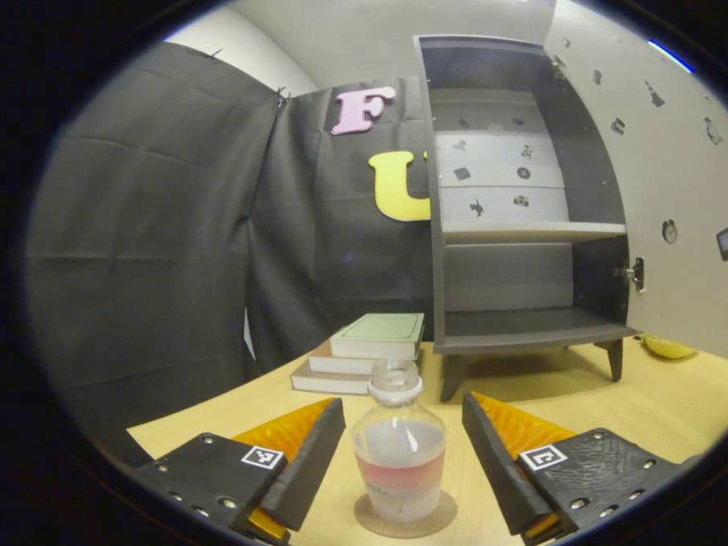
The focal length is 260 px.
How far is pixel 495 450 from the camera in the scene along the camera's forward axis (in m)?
0.073

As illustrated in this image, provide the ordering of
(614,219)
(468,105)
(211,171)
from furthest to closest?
(211,171), (468,105), (614,219)

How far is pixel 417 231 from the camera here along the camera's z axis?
2.788 feet

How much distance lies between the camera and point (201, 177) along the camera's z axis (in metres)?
0.776

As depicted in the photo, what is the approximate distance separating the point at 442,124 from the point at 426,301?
677mm

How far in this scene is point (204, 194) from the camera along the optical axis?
802 mm

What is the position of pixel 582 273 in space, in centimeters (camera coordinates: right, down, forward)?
(53.8, 0.1, 46.7)

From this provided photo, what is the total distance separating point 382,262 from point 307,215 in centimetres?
37.6

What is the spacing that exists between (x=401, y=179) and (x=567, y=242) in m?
0.609

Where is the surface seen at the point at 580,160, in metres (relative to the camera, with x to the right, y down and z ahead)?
(0.514, -0.321, 0.400)

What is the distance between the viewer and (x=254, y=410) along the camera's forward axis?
397 mm

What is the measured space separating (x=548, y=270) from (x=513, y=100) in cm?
67.6

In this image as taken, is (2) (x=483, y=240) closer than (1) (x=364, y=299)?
Yes

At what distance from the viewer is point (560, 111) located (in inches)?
16.16

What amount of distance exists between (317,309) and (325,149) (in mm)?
757

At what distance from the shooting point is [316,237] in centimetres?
97.7

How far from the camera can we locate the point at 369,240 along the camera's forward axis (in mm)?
900

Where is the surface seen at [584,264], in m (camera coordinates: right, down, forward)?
(0.533, -0.025, 0.456)

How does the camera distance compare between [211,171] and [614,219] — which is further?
[211,171]

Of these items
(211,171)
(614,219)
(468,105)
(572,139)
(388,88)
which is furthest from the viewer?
(388,88)

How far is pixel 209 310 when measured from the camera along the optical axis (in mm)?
824

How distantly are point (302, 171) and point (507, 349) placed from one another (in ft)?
3.357

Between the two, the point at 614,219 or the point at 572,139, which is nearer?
the point at 614,219
